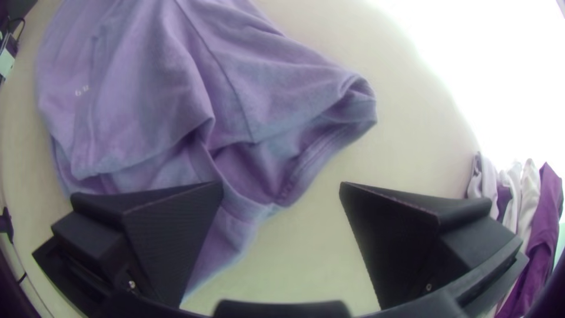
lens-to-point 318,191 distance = 6.2 in
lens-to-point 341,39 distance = 8.2 in
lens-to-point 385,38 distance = 9.2 in
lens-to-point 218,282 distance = 4.7 in
